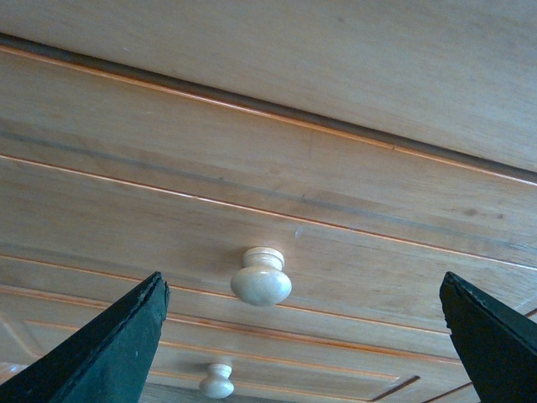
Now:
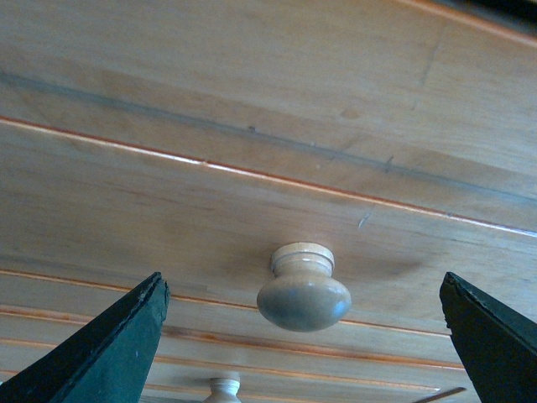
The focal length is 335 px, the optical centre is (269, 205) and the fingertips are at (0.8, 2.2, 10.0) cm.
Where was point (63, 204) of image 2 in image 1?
[109, 220]
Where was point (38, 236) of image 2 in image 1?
[90, 241]
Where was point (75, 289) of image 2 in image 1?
[108, 280]
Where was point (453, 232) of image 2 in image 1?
[358, 240]
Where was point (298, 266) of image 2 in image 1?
[257, 262]
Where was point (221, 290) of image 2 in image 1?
[210, 281]
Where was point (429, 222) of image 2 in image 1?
[340, 234]
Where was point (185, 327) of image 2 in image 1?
[186, 313]
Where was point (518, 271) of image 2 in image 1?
[413, 269]
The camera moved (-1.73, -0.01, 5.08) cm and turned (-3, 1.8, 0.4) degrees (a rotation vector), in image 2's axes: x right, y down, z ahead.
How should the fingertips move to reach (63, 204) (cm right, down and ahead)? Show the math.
Match in image 1: (109, 220)
Lens distortion: small
Corrected for the turn = (109, 220) rotated by (3, -1.8, -0.4) degrees = (96, 204)
Shift in x = 96 - 63 = 33 px
Pixels from centre = 96 - 269 = -173 px
Depth = (focal length × move right - pixels from centre × move ahead) / shift = (335 × (-1.73) - (-173) × 5.08) / 33 = (-579.55 - (-878.84)) / 33 = 299.29 / 33 = 9.1 cm
Right of the camera = (x - centre x) × depth / focal length = (63 - 269) × 9.1 / 335 = -5.6 cm
Down from the camera = (y - centre y) × depth / focal length = (204 - 205) × 9.1 / 335 = 0.0 cm
Offset = (right, down, depth) - fingertips = (-5.6, 0.0, 9.1) - (0.8, 2.2, 10.0) = (-6.4, -2.2, -0.9) cm
Would the fingertips close on that exact spot? no
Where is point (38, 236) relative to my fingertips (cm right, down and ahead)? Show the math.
Match in image 1: (90, 241)
Lens distortion: small
Corrected for the turn = (90, 241) rotated by (3, -1.8, -0.4) degrees = (77, 225)
Shift in x = 77 - 38 = 39 px
Pixels from centre = 77 - 269 = -192 px
Depth = (focal length × move right - pixels from centre × move ahead) / shift = (335 × (-1.73) - (-192) × 5.08) / 39 = (-579.55 - (-975.36)) / 39 = 395.81 / 39 = 10.1 cm
Right of the camera = (x - centre x) × depth / focal length = (38 - 269) × 10.1 / 335 = -7.0 cm
Down from the camera = (y - centre y) × depth / focal length = (236 - 205) × 10.1 / 335 = 0.9 cm
Offset = (right, down, depth) - fingertips = (-7.0, 0.9, 10.1) - (0.8, 2.2, 10.0) = (-7.8, -1.3, 0.1) cm
Would the fingertips close on that exact spot? no
